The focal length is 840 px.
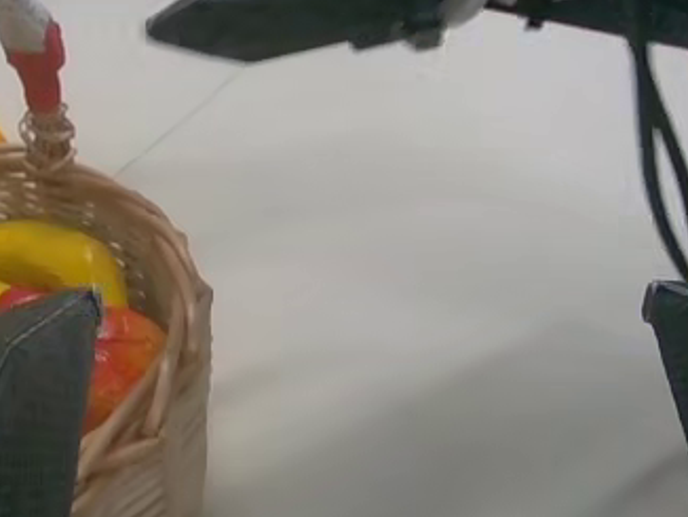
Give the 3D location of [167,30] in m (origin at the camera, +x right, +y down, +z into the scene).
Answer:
(-0.046, -0.059, 0.212)

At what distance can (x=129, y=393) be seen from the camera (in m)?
0.243

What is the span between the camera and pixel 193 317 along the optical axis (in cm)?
27.0

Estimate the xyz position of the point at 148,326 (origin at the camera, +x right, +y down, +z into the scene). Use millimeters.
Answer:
(-67, 23, 279)

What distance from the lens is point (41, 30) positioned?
27.9cm

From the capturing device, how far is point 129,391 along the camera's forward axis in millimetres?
246

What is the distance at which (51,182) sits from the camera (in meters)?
0.337

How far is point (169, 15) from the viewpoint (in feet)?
0.692

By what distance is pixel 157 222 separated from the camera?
0.317 meters

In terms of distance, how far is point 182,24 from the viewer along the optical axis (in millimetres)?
211

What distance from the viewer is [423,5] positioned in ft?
0.816

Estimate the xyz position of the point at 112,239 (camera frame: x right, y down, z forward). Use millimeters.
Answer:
(-95, -7, 335)
